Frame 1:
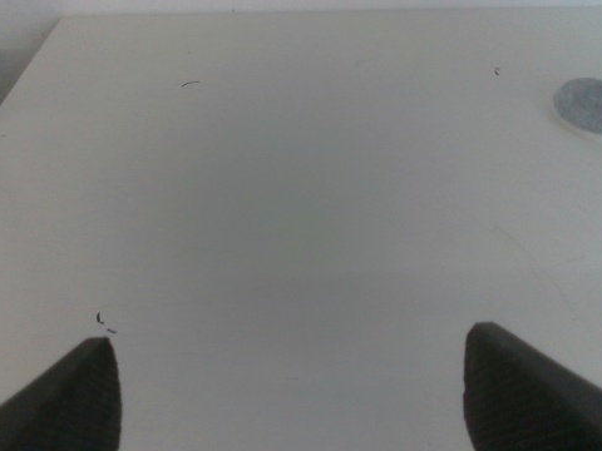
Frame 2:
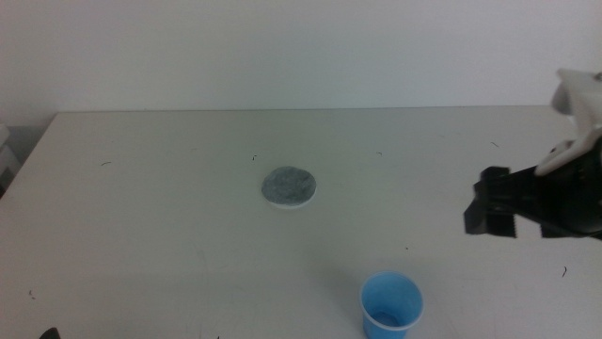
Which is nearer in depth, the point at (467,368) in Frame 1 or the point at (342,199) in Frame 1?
the point at (467,368) in Frame 1
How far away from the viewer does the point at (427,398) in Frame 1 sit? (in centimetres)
about 24.2 centimetres
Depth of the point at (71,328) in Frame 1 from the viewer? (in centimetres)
about 27.0 centimetres
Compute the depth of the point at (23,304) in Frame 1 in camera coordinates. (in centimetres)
about 28.2 centimetres
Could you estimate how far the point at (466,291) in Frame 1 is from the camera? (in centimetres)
about 28.9 centimetres
